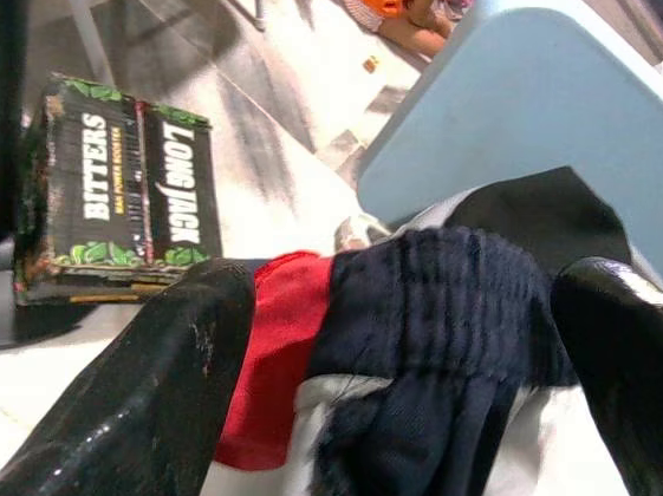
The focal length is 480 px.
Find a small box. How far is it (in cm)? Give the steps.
Pixel: (116, 217)
Opposite edges: (118, 91), (118, 300)
Apparent span = 300 - 91 = 209 px
True span ≈ 26.5 cm
Depth = focal length * true span / apparent span = 480 * 26.5 / 209 = 60.9 cm
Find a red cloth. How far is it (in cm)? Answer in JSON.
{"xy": [292, 282], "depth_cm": 13.3}
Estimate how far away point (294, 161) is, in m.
0.93
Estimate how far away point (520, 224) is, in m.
0.20
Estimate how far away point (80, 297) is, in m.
0.58
